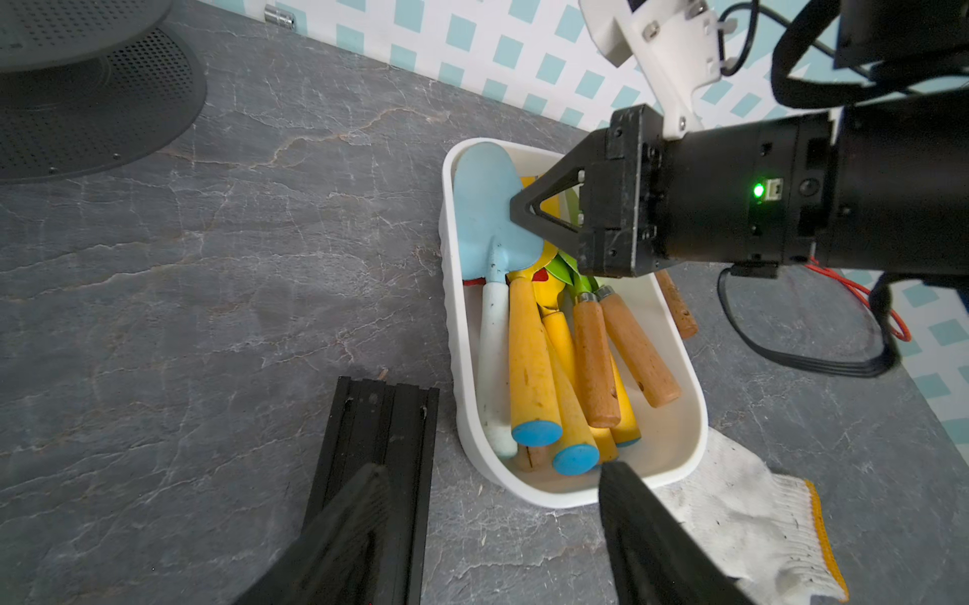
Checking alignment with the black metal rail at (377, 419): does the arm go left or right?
left
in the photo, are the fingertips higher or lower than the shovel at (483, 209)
lower
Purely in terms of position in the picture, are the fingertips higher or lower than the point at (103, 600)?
higher
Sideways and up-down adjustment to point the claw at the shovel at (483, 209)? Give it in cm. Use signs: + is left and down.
(0.4, -3.0)
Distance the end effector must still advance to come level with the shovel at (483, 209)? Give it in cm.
17.4
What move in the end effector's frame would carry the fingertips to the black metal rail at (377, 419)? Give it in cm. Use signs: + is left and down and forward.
(6.2, 5.6, 7.6)
